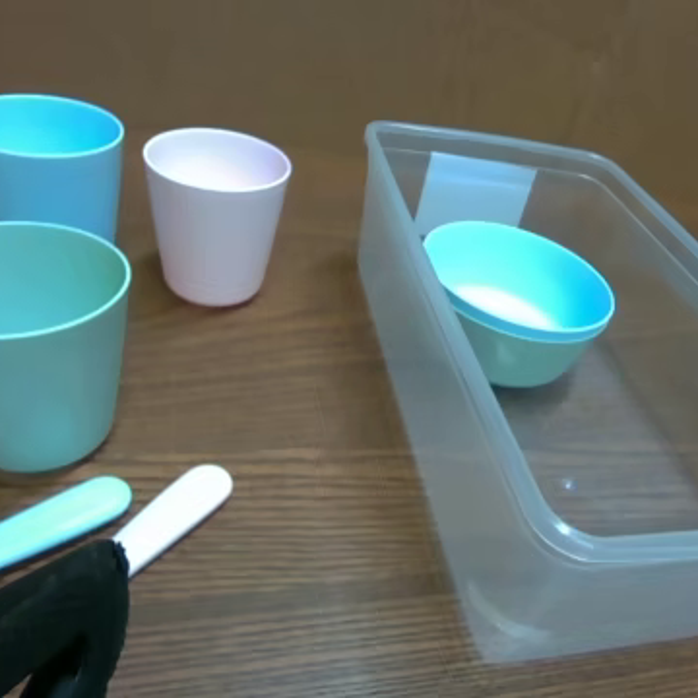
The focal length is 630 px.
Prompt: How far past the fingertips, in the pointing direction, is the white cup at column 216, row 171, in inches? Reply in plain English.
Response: Depth-wise, along the approach, the white cup at column 216, row 171 lies in front of the fingers by 12 inches.

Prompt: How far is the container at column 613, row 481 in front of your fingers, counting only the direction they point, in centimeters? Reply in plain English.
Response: The approach-axis offset between the TCP and the container at column 613, row 481 is 21 centimeters.

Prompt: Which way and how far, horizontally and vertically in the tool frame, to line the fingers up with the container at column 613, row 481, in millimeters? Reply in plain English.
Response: The alignment correction needed for the container at column 613, row 481 in the tool frame is 95 millimeters to the right and 144 millimeters down.

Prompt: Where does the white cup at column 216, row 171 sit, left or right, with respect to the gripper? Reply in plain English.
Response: In this image, the white cup at column 216, row 171 sits on the gripper's left.

